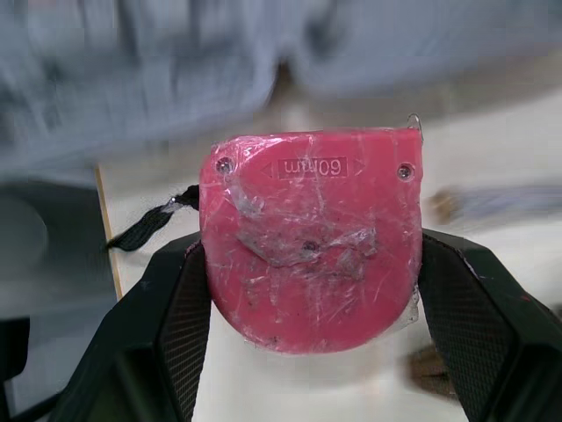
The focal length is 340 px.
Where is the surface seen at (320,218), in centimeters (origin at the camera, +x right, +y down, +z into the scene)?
(0.9, 0.2, 8.4)

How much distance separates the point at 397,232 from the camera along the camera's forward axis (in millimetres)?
85

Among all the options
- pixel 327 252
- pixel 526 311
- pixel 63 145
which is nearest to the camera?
pixel 526 311

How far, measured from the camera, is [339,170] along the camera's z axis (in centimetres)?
8.5

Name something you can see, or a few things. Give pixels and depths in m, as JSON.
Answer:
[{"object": "pink tape measure", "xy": [309, 251], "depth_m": 0.085}]

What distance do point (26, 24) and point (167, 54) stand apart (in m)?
0.051

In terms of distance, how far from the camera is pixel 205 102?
124mm

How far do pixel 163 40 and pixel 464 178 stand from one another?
0.418 ft

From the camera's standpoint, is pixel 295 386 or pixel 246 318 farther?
pixel 295 386

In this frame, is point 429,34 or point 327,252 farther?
point 429,34

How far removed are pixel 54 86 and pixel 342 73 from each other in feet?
0.364

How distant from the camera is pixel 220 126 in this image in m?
0.128

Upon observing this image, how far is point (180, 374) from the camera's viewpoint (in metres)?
0.066

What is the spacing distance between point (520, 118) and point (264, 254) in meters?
0.122

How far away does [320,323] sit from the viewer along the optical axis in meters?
0.086

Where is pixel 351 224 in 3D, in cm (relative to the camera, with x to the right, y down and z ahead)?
(1.6, 0.3, 8.5)

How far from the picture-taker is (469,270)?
72 millimetres

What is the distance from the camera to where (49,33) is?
0.413 ft
